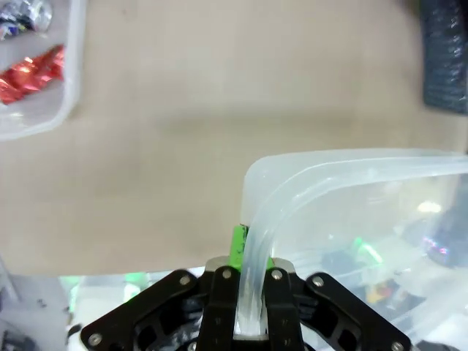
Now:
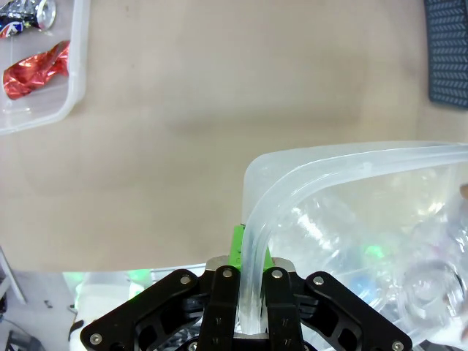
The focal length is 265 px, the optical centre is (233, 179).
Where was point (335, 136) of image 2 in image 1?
[330, 141]
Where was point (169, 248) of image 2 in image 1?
[165, 252]
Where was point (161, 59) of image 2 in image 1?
[158, 64]
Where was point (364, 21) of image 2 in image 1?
[361, 26]
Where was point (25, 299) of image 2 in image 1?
[19, 299]
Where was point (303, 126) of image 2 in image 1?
[298, 131]
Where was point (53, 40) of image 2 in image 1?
[48, 43]
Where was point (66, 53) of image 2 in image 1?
[62, 58]
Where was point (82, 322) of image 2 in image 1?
[79, 325]
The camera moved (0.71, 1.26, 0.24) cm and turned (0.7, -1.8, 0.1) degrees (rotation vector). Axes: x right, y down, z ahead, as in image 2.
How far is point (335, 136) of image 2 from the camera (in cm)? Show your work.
Match in image 1: (330, 141)
Lens distortion: too large to triangulate
Depth ≈ 43.3 cm
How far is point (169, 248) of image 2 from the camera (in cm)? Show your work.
Match in image 1: (165, 252)
Lens distortion: small
With the camera's turn undone = (165, 252) rotated by (-0.7, 1.8, -0.1) degrees = (174, 255)
Disparity in y = 255 - 248 = 7 px, too small to triangulate
Depth ≈ 43.6 cm
